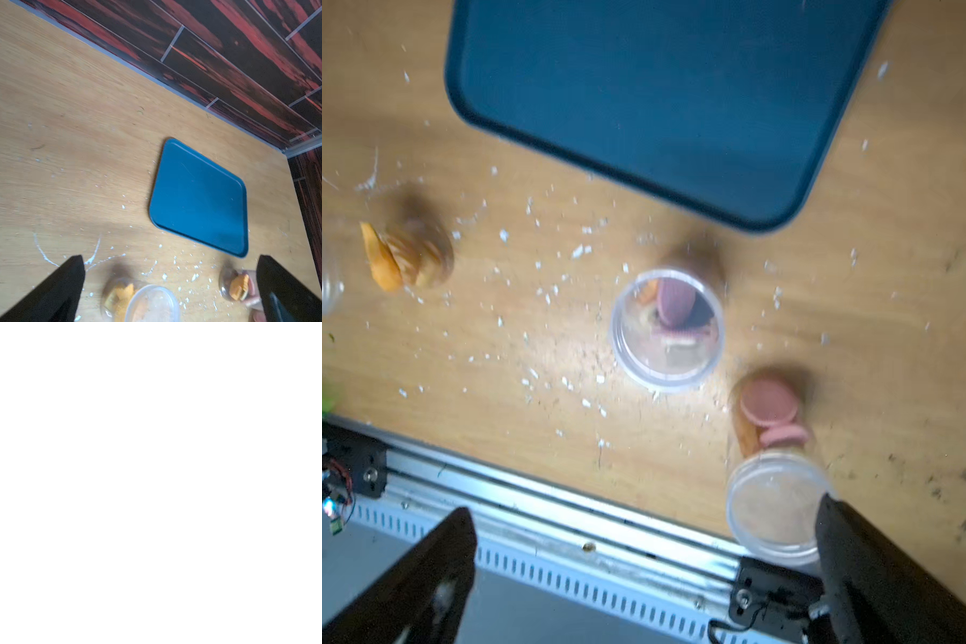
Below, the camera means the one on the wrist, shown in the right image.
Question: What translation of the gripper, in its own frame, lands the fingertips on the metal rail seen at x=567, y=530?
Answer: Left: 8.5 centimeters, down: 27.9 centimeters, forward: 19.2 centimeters.

